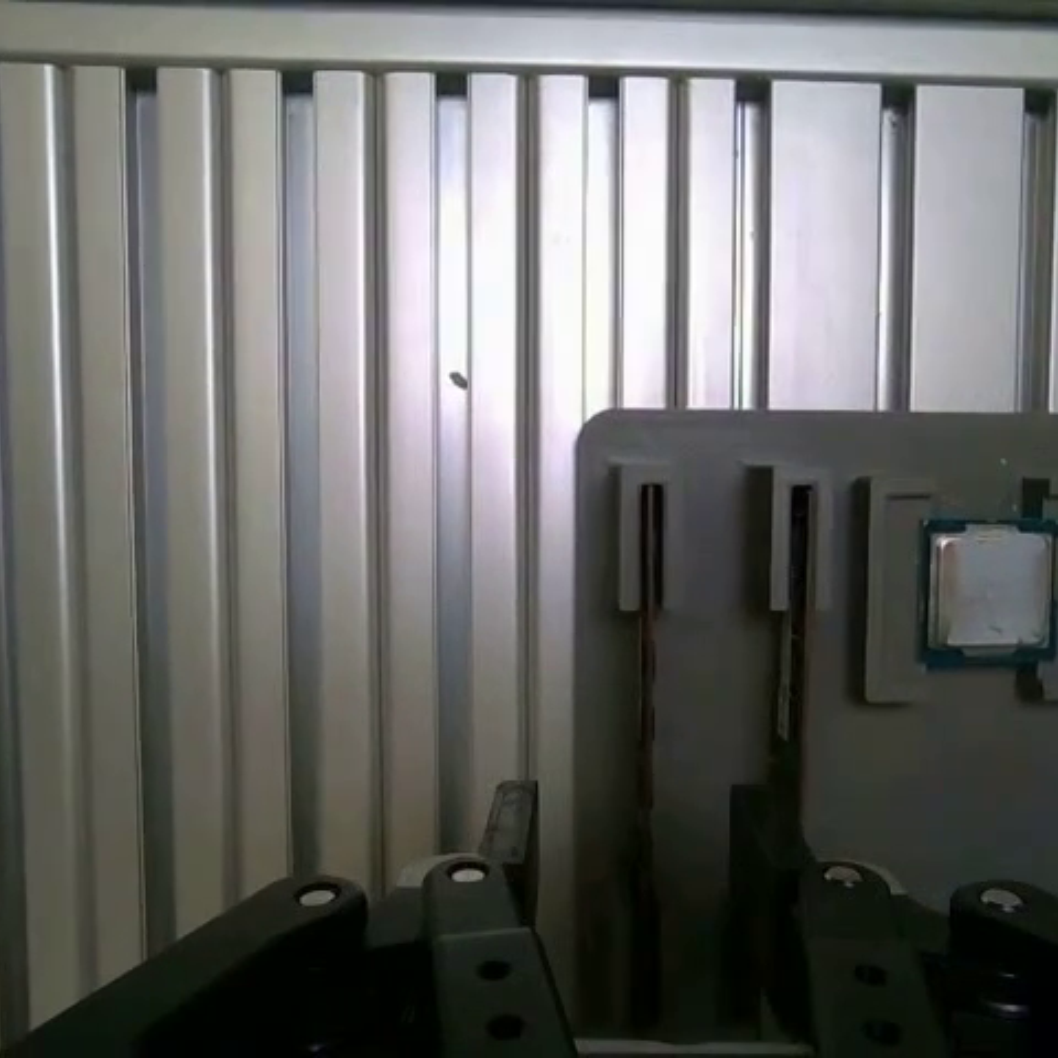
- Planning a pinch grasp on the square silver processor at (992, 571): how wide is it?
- 3.2 cm
